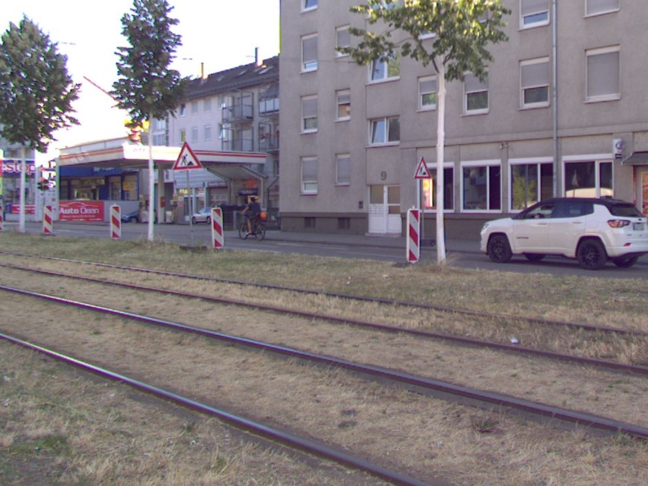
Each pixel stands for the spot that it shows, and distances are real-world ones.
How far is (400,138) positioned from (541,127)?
6.42m

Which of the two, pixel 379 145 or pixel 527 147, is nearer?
pixel 527 147

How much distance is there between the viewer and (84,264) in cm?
1805

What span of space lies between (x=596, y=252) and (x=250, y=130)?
160 feet

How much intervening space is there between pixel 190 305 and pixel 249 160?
44360mm

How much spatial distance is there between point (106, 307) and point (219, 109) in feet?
189

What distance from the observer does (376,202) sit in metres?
29.2

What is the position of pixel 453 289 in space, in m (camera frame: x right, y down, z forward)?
(2.03, 0.71, 10.72)

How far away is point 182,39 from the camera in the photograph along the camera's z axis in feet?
66.7

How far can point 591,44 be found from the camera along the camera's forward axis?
67.5ft

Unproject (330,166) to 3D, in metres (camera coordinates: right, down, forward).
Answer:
(0.32, -3.23, 30.16)

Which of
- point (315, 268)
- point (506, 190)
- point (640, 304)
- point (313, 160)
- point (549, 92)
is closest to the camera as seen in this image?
point (640, 304)

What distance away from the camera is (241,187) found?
6251 cm

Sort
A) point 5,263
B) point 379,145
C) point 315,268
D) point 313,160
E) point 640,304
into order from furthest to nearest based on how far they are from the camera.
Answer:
point 313,160 → point 379,145 → point 5,263 → point 315,268 → point 640,304

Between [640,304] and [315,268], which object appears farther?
[315,268]

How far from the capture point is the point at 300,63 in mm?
31511

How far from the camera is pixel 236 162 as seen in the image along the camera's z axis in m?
53.4

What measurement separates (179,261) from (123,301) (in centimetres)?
648

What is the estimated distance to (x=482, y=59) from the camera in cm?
1162

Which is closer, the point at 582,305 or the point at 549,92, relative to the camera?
the point at 582,305

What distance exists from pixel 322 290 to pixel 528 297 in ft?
11.3

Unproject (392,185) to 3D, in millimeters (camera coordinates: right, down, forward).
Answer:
(2768, -2239, 27481)

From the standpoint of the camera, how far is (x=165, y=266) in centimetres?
1654
